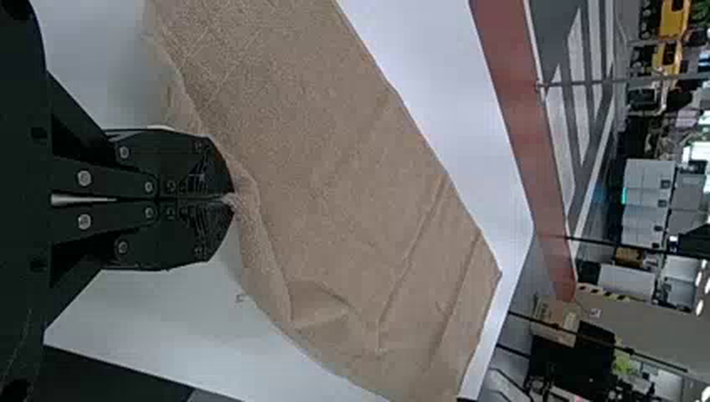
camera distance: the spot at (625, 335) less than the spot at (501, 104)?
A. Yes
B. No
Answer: B. No
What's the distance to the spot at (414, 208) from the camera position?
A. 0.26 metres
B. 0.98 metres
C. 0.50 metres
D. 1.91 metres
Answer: C. 0.50 metres
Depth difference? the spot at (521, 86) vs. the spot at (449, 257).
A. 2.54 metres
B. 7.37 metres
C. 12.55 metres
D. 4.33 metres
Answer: A. 2.54 metres
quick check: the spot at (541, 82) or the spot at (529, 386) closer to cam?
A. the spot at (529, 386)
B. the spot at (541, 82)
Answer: B. the spot at (541, 82)
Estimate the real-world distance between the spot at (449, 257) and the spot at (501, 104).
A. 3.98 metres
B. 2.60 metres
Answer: B. 2.60 metres
